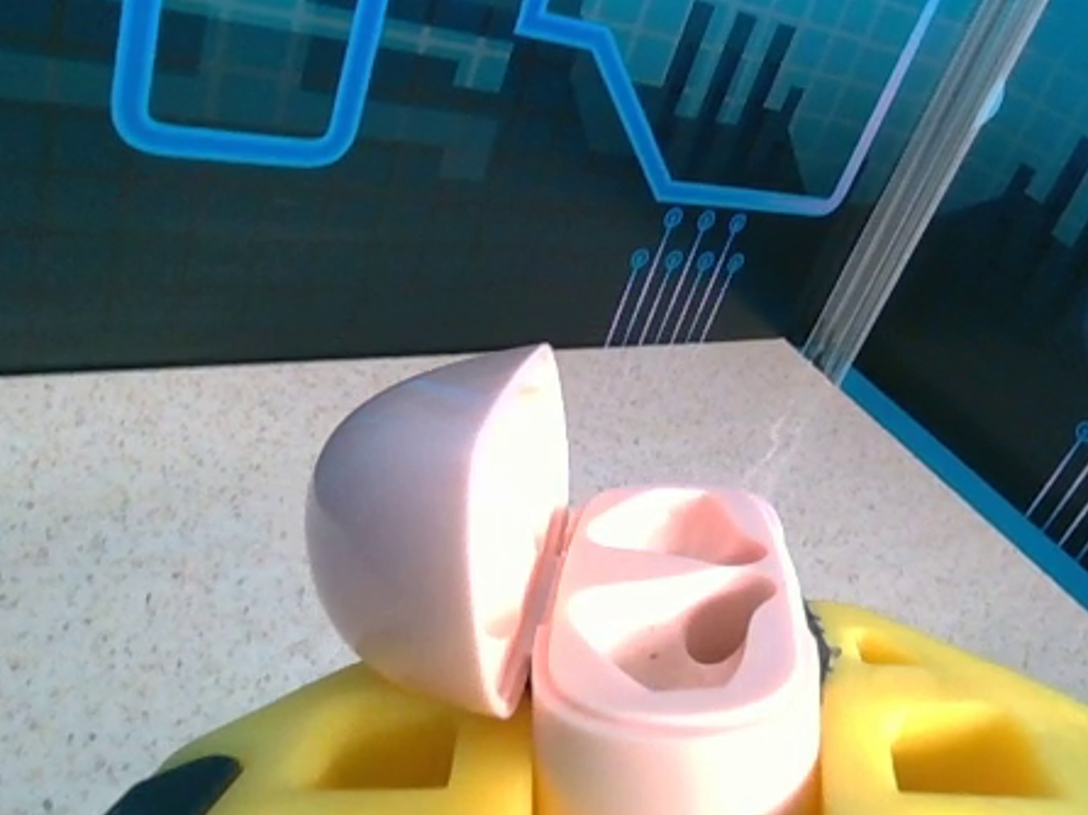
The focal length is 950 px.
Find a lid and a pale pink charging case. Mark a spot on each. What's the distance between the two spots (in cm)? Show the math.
Lid: at (440, 481), depth ≈ 6.6 cm
Pale pink charging case: at (647, 606), depth ≈ 7.3 cm
Gap in the image plane ≈ 1.8 cm
Depth gap = 7.3 - 6.6 = 0.7 cm
Distance = sqrt(gap in the image plane^2 + depth gap^2) = sqrt(1.8^2 + 0.7^2) = 1.9 cm
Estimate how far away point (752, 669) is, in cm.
6.8
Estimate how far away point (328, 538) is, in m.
0.067
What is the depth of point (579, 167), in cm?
69.1
